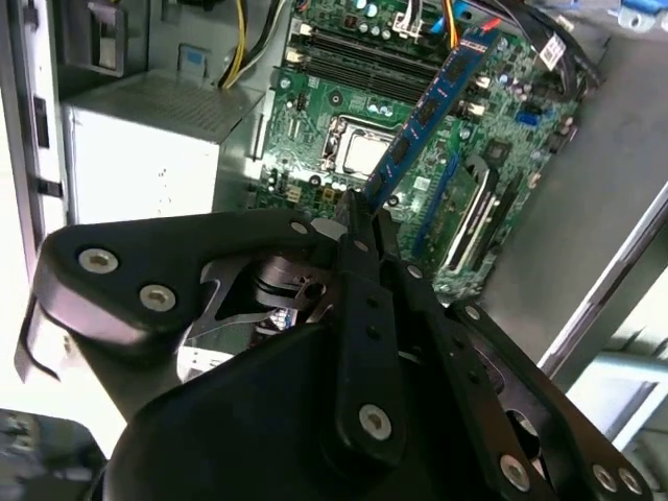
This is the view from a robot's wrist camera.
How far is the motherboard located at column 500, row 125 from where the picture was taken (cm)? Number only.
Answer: 34.7
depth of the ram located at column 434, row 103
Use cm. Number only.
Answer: 14.5
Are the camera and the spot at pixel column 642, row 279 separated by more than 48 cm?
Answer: no
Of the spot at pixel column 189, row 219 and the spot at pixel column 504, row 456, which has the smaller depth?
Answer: spot at pixel column 504, row 456
